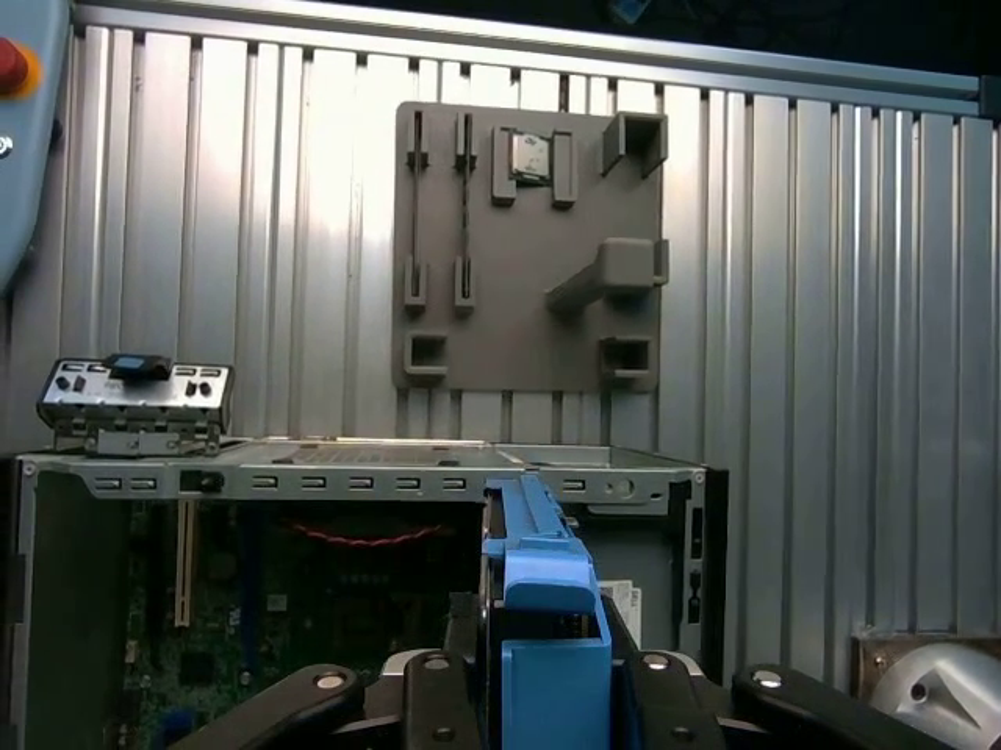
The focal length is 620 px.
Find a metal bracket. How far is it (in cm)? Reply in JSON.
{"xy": [133, 392], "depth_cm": 31.7}
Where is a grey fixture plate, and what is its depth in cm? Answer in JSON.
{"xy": [532, 252], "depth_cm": 47.6}
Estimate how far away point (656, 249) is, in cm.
45.7
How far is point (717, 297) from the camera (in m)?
0.507
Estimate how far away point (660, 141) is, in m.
0.458
